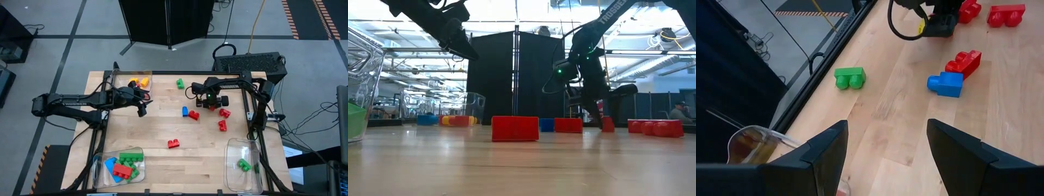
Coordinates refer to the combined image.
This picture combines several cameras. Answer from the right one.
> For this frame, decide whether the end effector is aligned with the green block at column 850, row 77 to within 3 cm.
no
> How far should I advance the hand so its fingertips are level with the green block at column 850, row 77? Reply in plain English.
Ignoring sideways offset, the green block at column 850, row 77 is ahead of the fingertips along the gripper's axis by 27.6 cm.
